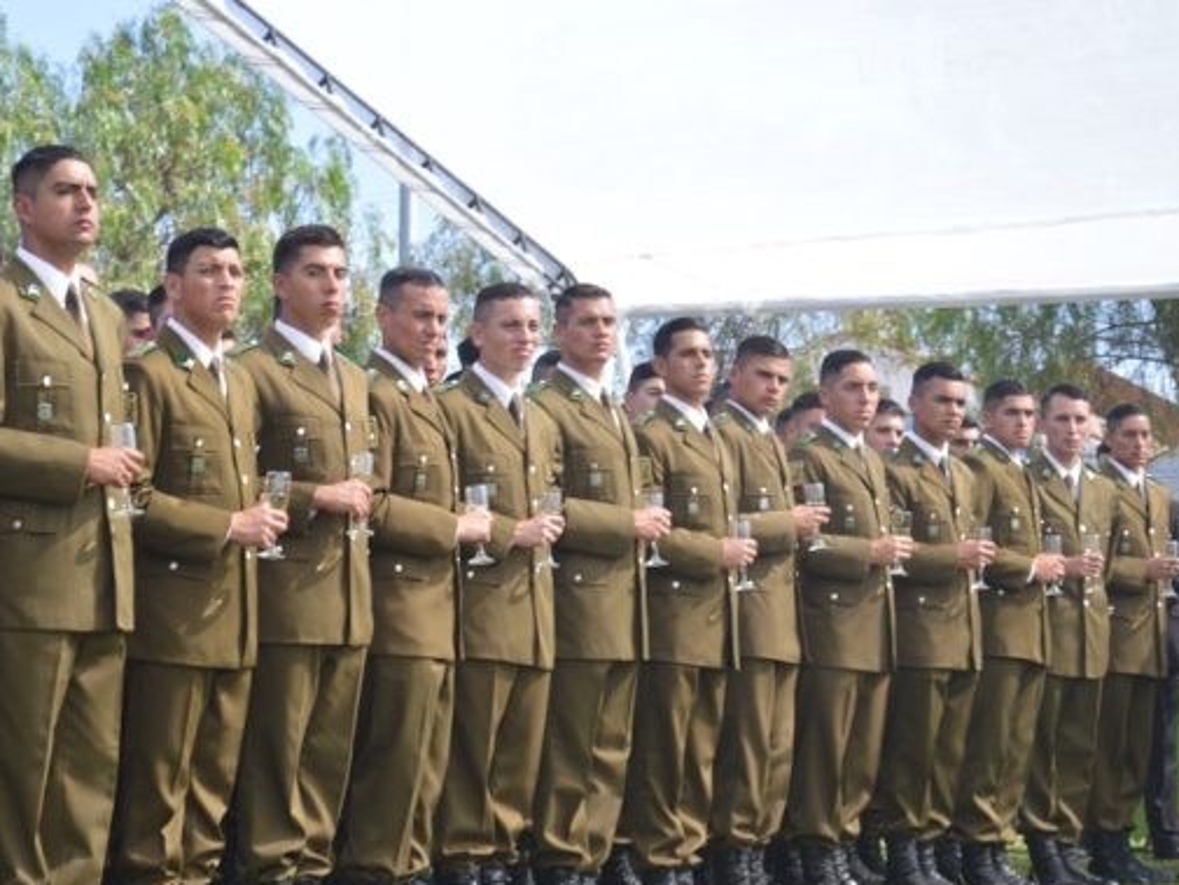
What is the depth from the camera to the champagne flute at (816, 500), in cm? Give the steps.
Edge pixels: (814, 481), (822, 547)
Actual size across the view ≈ 20.0 cm
Size in the image = √((822 - 814)² + (547 - 481)²) = 66 px
Focal length ≈ 4080 px
Depth = focal length × actual size / size in the image = 4080 × 20.0 / 66 = 1236.4 cm
